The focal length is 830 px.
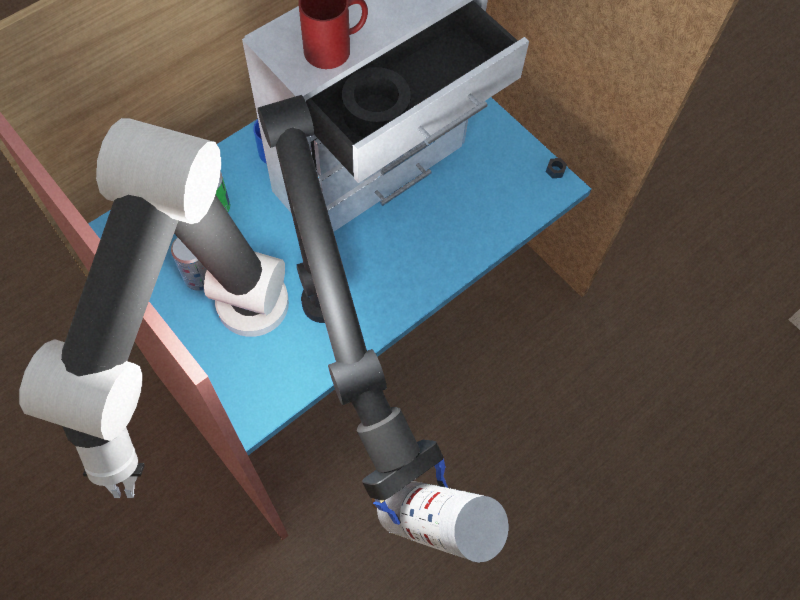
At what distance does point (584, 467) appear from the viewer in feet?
7.690

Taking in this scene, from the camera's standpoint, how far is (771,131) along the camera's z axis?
9.447ft

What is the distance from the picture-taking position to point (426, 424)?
238.6 centimetres

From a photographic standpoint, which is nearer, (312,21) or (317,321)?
(312,21)

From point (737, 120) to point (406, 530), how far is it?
2.246m

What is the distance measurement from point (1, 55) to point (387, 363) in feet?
4.338

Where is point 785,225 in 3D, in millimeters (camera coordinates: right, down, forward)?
(1258, -243, 2714)

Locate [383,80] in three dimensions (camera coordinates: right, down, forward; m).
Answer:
(-0.028, -0.375, 1.420)

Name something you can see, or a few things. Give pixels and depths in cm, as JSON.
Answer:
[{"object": "bottle", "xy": [448, 520], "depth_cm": 112.9}, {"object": "mug", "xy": [329, 34], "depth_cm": 127.4}]

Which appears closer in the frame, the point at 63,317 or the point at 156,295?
the point at 156,295

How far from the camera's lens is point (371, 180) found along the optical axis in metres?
1.661

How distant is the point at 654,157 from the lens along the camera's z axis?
192.3 cm

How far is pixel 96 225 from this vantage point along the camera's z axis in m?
1.721

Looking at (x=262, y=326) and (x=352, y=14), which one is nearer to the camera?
(x=352, y=14)

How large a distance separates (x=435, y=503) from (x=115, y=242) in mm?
560

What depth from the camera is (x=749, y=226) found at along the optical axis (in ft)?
8.885

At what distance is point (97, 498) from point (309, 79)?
1462 millimetres

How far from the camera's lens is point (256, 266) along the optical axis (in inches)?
57.31
